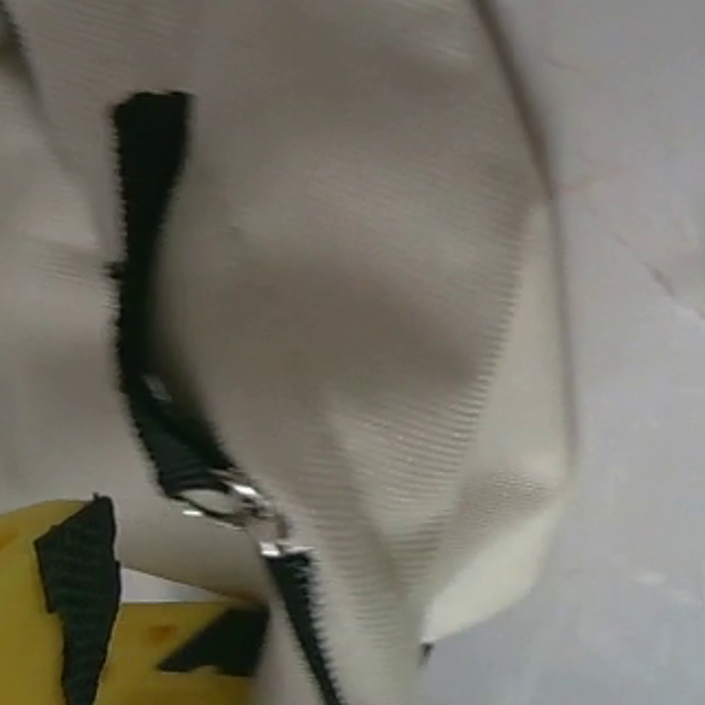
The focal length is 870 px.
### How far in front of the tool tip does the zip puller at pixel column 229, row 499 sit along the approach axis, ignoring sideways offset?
Something like 0.3 inches.

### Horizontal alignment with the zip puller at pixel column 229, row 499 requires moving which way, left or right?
Looks like left.

